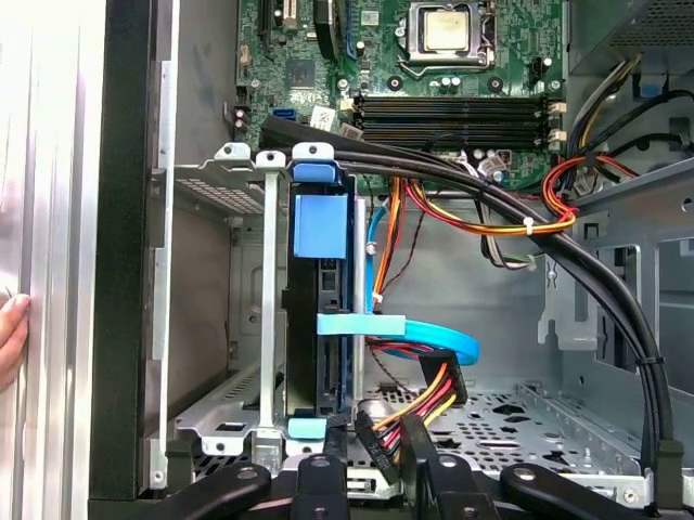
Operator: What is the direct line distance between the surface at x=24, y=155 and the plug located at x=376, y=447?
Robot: 0.368 m
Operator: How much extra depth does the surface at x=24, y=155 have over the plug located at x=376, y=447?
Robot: 0.189 m
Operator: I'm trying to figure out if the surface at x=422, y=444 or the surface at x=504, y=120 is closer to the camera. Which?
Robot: The surface at x=422, y=444
